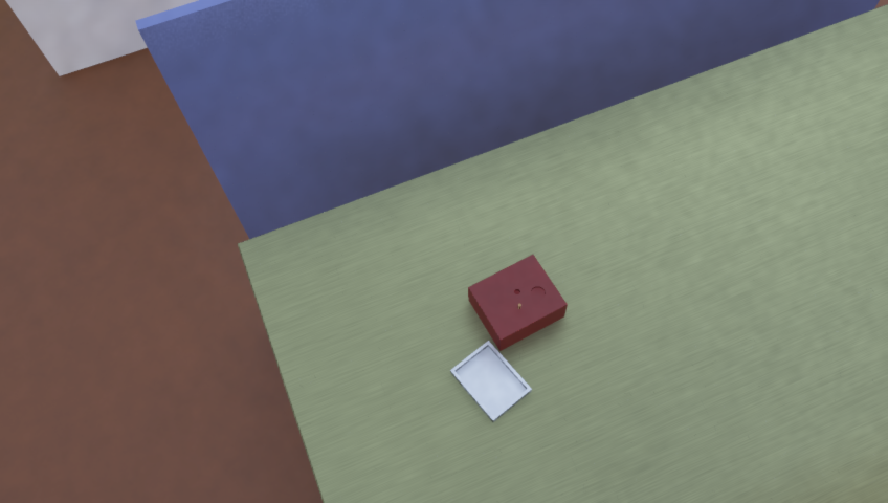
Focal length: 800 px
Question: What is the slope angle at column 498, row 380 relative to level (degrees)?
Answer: 0

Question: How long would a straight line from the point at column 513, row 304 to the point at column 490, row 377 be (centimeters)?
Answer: 11

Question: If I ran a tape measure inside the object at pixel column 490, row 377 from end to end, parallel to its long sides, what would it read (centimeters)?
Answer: 9

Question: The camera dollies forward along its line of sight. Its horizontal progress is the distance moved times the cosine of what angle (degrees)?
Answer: 62

